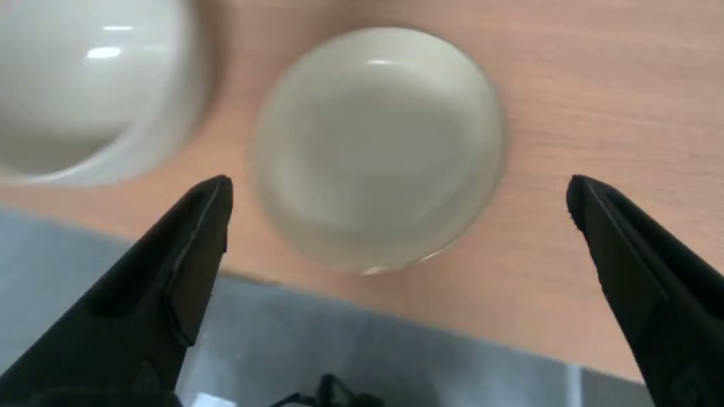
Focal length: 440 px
* **real distance point (469, 194) to point (453, 268) (m):** 0.042
* **real distance point (514, 101) to point (266, 206) (m):** 0.166
* **real distance point (236, 328) to point (30, 260) (m):** 0.557
* **more distant: point (254, 193) or point (236, 328):** point (236, 328)
* **sensor-to-point (266, 206) distance (m):** 0.271
* **point (514, 101) z-depth (m):** 0.267
* **distance camera to point (30, 260) (m):** 0.555
* **sensor-to-point (469, 194) distance (m):** 0.246
